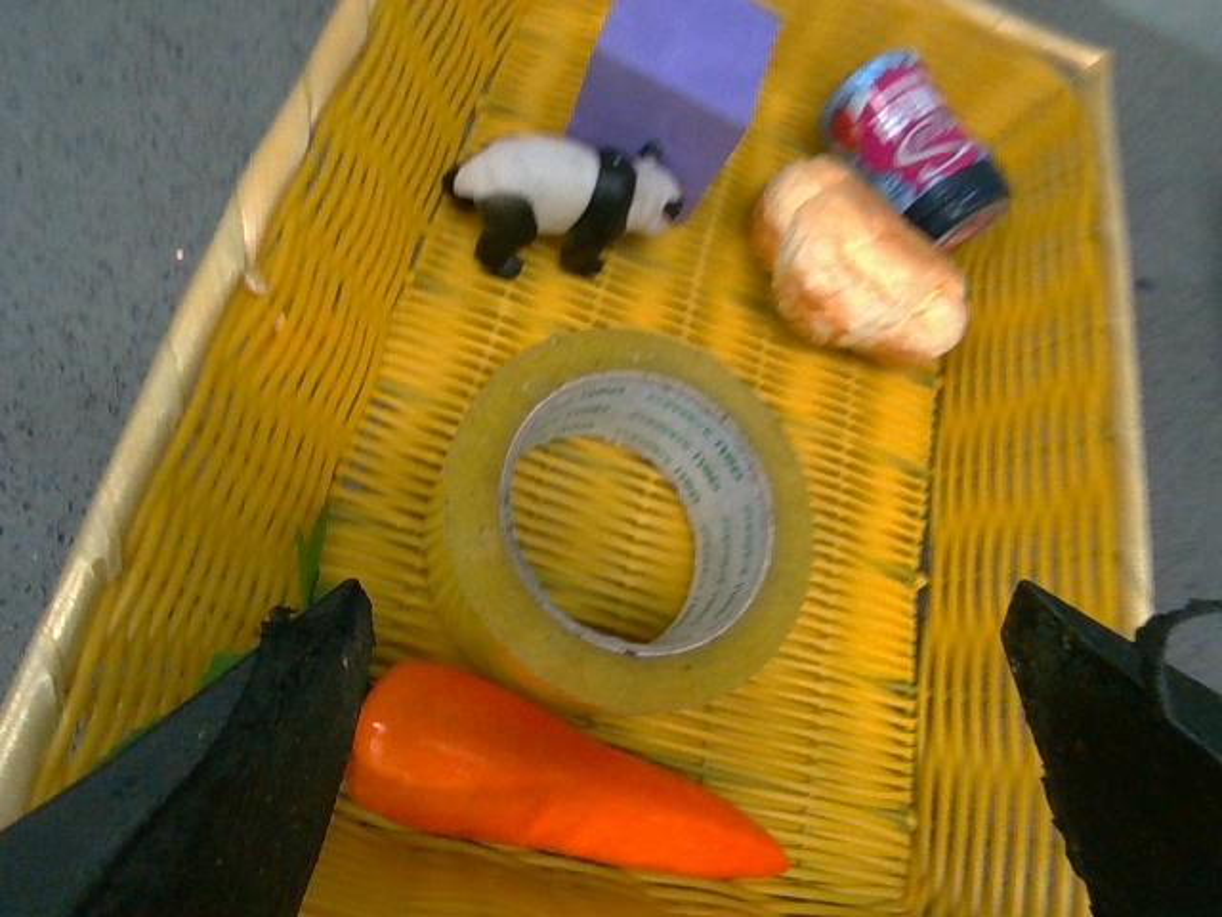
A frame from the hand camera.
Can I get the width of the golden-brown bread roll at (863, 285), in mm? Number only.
55
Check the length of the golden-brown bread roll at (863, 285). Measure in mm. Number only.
92
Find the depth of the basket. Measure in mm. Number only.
236
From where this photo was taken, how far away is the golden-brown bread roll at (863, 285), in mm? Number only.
271
